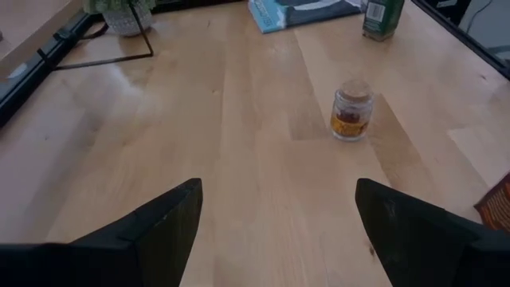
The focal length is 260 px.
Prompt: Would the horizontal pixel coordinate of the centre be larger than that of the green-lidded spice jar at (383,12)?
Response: No

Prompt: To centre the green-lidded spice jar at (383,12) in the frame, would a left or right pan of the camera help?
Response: Right

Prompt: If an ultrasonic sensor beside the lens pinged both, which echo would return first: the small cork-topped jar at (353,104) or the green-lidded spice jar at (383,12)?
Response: The small cork-topped jar

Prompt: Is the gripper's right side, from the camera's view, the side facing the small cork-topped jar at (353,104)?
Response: Yes

